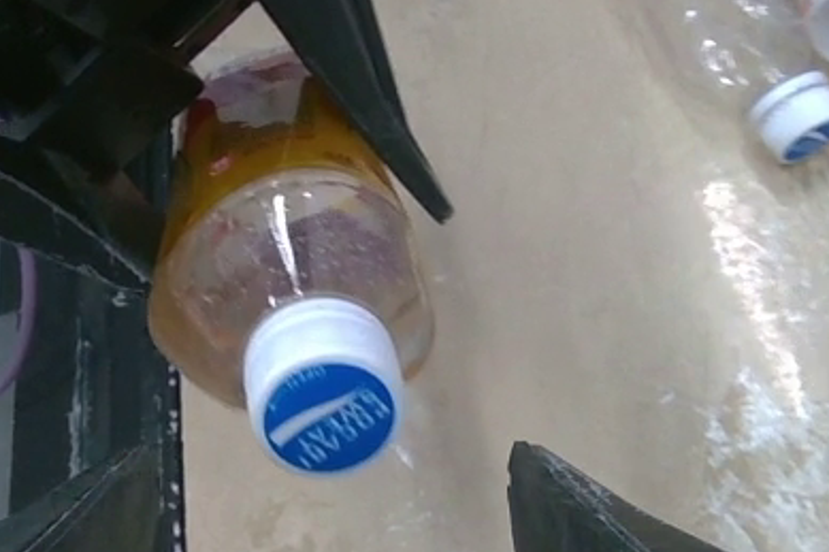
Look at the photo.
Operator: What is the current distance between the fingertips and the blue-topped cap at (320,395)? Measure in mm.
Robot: Looks like 12mm.
